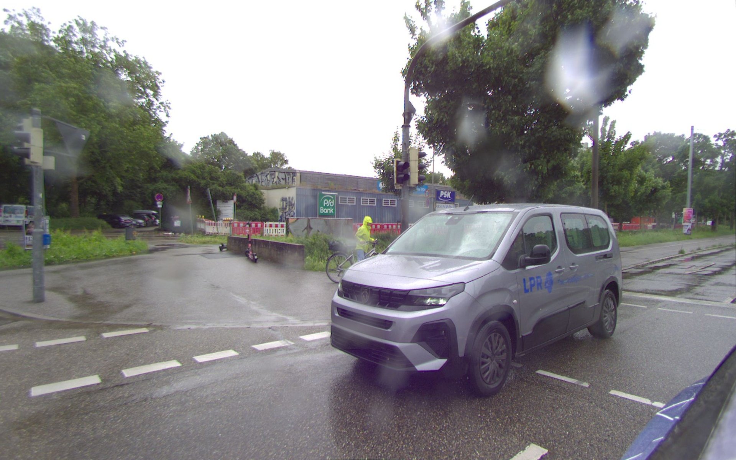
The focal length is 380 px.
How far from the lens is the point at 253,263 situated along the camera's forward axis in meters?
11.4

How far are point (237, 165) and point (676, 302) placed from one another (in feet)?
202

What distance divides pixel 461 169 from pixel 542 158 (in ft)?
11.1

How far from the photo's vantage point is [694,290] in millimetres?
8842

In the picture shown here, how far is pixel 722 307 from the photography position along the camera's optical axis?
709 cm

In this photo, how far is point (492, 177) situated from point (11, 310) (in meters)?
14.2

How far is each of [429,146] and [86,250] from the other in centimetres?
1303

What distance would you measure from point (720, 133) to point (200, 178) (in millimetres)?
61593

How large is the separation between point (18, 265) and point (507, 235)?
13.1m

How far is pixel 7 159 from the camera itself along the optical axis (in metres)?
31.7

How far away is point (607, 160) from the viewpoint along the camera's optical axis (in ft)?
73.7

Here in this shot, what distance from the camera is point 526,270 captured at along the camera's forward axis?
3.84m

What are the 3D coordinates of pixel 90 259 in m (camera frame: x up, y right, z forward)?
(-1.05, -8.77, 12.23)

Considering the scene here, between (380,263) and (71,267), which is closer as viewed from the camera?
(380,263)

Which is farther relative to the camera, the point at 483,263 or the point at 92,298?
the point at 92,298

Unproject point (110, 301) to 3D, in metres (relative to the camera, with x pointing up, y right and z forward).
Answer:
(-1.36, -4.69, 7.06)

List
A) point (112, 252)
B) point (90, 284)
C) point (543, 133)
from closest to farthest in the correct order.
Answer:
1. point (90, 284)
2. point (112, 252)
3. point (543, 133)

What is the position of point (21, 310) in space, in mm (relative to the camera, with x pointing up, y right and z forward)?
(-1372, -5739, 6397)

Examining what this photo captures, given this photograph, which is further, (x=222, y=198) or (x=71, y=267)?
(x=222, y=198)

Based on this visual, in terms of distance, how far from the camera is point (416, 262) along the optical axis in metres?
3.83

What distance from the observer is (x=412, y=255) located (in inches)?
161

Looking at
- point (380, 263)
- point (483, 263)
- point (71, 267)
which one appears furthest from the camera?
point (71, 267)

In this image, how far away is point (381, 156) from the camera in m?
22.8
